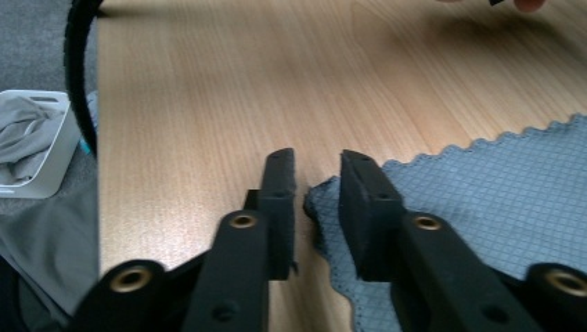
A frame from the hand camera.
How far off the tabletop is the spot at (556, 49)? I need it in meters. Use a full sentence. The spot at (556, 49) is 0.000m above the tabletop.
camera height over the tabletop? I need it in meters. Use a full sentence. The lens's height over the tabletop is 0.105m.
